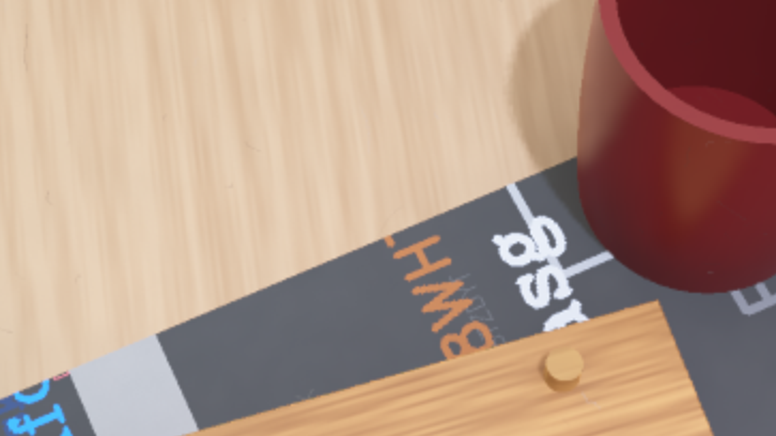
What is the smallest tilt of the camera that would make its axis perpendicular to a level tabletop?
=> 27 degrees
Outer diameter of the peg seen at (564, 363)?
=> 0.009 meters
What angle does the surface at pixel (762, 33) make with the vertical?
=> 4 degrees
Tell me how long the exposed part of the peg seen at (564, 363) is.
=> 0.008 meters
